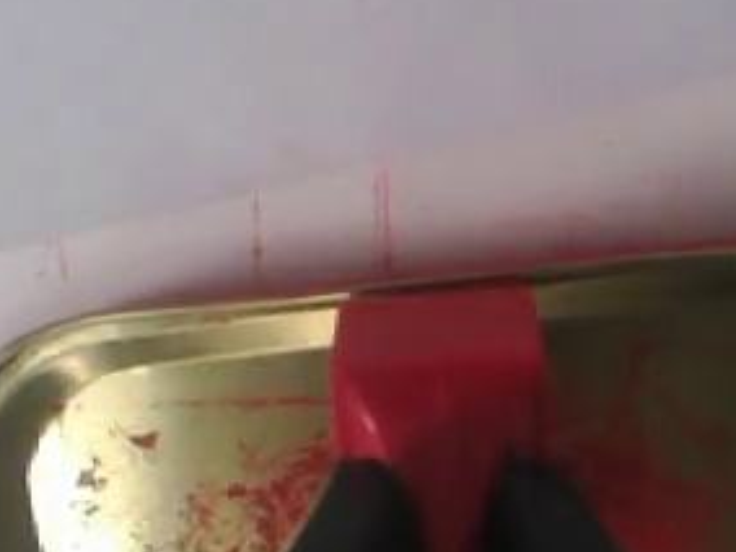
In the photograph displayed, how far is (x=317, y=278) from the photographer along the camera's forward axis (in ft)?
0.499

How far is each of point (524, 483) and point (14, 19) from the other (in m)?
0.079

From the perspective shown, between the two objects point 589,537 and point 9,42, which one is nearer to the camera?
point 589,537

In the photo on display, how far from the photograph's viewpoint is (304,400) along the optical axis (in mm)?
154

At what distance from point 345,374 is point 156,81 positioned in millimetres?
48

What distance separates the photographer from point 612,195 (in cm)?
14.8

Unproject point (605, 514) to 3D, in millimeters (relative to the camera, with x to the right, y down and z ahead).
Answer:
(29, 29, 158)

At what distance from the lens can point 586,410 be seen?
154 mm

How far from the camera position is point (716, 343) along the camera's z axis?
5.94 inches

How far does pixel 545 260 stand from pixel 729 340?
0.079 feet

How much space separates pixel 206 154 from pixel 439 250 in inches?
1.16

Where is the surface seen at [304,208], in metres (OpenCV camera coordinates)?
(-0.007, -0.008, 0.150)

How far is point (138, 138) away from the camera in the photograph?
0.148 m

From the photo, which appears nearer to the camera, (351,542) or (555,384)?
(351,542)

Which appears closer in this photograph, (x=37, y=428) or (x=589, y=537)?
(x=589, y=537)

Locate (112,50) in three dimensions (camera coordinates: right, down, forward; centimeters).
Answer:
(-2.9, -2.5, 14.5)

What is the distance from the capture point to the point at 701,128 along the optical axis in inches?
5.71

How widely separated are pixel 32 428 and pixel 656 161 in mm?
80

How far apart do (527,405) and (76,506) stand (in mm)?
68

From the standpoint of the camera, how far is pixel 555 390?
153 mm

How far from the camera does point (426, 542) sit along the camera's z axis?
113 millimetres
